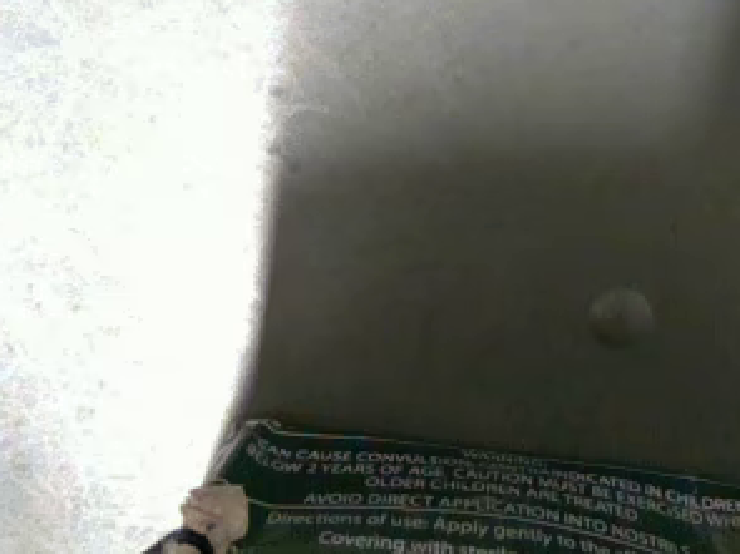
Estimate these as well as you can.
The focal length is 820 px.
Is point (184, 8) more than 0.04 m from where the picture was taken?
Yes.

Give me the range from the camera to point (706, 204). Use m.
0.076 m.

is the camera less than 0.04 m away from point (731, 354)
No.

